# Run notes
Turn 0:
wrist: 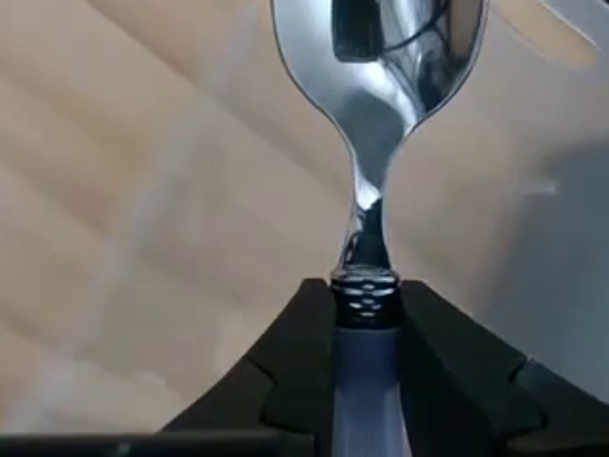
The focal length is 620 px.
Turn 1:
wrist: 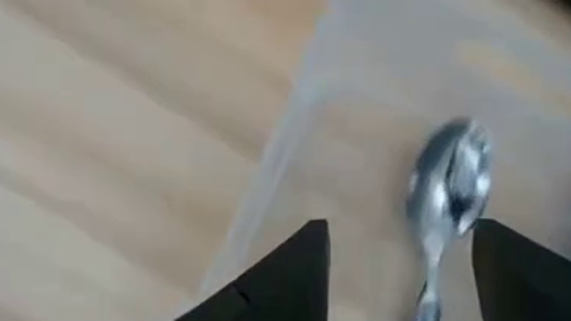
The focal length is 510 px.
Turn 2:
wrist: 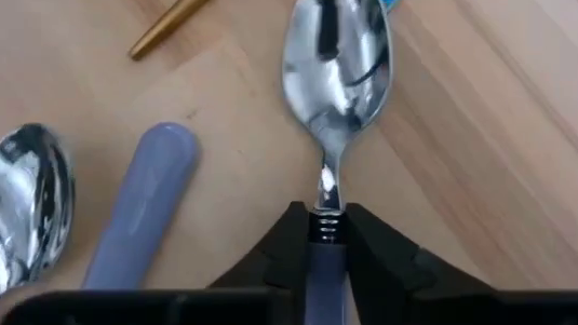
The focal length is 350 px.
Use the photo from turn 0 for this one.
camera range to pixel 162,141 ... 8.1 inches
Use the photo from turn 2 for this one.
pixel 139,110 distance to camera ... 4.4 inches
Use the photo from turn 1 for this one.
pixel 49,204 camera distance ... 8.1 inches
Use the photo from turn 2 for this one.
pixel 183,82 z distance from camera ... 4.5 inches
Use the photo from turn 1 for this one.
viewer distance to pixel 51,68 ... 8.3 inches
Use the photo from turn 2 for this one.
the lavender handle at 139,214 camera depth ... 4.1 inches
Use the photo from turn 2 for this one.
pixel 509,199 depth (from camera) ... 4.2 inches
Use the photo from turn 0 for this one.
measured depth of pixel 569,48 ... 10.0 inches
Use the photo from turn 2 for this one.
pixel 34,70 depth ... 4.5 inches
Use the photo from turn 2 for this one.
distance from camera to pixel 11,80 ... 4.5 inches
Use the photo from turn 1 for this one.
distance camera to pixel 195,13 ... 8.5 inches
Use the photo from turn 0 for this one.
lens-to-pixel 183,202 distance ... 8.2 inches
